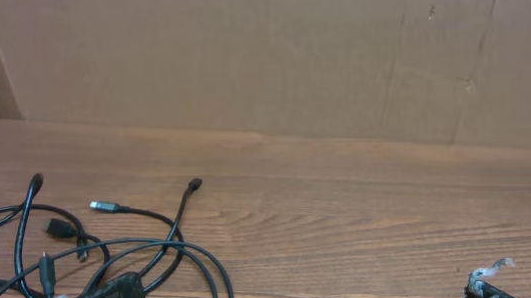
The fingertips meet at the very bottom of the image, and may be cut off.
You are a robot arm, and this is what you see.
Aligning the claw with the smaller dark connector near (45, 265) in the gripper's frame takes 20.6 cm to the left and 10.1 cm down.
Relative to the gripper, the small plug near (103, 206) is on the left.
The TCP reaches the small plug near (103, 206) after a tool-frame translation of 24.1 cm to the left, 12.5 cm down and 25.5 cm forward.
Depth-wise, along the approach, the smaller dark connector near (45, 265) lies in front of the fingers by 12.6 cm.
